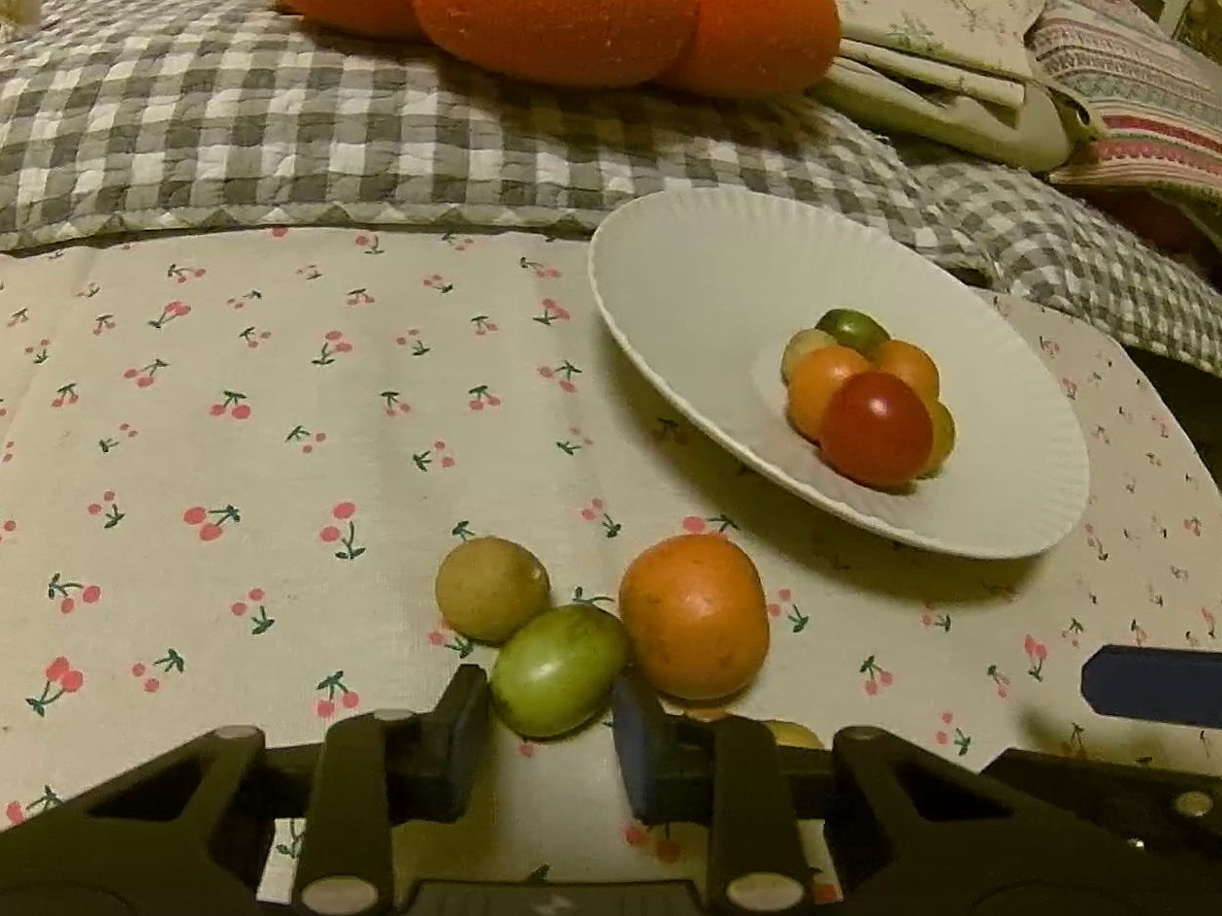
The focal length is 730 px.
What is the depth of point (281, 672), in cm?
16.8
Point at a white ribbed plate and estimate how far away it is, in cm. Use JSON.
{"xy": [676, 300], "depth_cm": 26.5}
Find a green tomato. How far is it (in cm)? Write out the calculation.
Pixel: (556, 670)
Edges: (524, 739), (589, 603)
Span in pixels = sqrt((589 - 524)^2 + (739 - 603)^2) = 151 px
True span ≈ 3.5 cm
Depth = focal length * true span / span in pixels = 730 * 3.5 / 151 = 16.9 cm
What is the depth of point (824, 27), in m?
0.303
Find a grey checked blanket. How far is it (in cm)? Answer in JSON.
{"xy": [174, 121], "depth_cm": 25.9}
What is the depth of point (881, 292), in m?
0.303
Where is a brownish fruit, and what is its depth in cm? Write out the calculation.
Pixel: (492, 589)
Edges: (443, 623), (532, 554)
Span in pixels = sqrt((532 - 443)^2 + (623 - 554)^2) = 113 px
True span ≈ 2.8 cm
Depth = focal length * true span / span in pixels = 730 * 2.8 / 113 = 18.1 cm
